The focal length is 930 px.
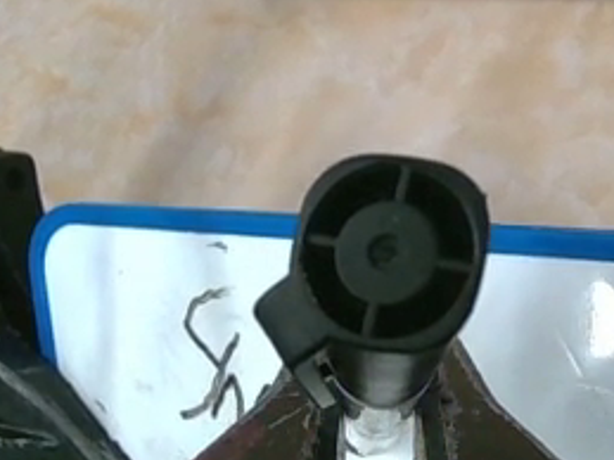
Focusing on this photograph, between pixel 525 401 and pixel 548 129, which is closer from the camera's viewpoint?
pixel 525 401

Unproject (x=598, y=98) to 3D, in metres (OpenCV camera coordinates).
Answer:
(0.115, -0.052, 0.357)

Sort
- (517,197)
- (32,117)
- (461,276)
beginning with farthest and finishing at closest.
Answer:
(32,117)
(517,197)
(461,276)

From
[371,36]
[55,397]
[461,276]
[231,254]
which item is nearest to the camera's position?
[461,276]

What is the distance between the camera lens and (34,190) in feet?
1.016

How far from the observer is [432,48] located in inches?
16.40

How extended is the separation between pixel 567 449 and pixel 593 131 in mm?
195

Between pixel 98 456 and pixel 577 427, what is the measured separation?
141mm

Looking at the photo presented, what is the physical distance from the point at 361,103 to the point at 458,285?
359mm

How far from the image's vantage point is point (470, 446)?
3.82 inches

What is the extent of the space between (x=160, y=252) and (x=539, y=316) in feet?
0.341

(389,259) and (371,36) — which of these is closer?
(389,259)

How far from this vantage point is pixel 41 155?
1.815ft

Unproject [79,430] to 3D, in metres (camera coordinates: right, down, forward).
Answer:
(-0.063, 0.056, 0.269)

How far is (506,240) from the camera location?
0.604 feet

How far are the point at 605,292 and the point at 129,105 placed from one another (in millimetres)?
393

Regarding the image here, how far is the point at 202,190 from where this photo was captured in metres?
0.465

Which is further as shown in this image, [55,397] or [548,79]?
[548,79]

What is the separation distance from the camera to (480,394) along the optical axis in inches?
4.51

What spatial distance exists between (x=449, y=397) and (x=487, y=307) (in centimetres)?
7.9

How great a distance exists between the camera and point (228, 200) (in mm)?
452

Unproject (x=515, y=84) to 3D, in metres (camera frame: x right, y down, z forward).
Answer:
(0.088, -0.061, 0.382)

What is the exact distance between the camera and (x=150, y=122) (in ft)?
1.672
